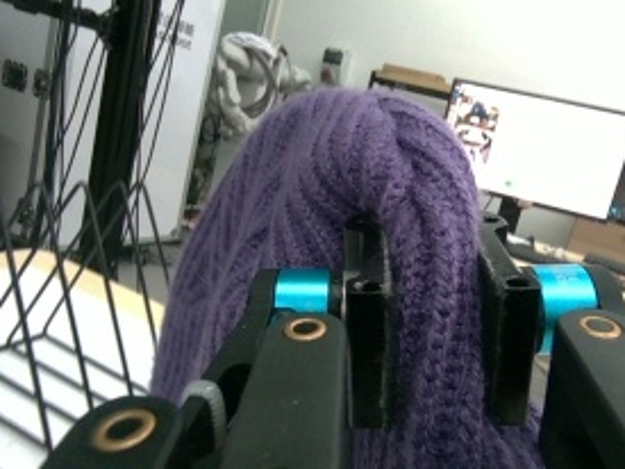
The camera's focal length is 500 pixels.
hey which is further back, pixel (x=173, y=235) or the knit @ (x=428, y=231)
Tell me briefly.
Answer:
Pixel (x=173, y=235), by depth.
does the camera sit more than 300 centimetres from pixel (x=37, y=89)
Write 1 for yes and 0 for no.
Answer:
0
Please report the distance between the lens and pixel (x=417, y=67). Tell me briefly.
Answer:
Estimated at 319 centimetres.
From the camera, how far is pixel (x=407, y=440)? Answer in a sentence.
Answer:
It's about 8 centimetres away.
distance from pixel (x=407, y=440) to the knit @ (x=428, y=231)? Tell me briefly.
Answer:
Around 4 centimetres, point to point.
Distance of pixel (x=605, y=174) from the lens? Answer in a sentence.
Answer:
Pixel (x=605, y=174) sits about 153 centimetres away.
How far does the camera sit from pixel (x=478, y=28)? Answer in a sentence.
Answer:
The depth is 295 centimetres.
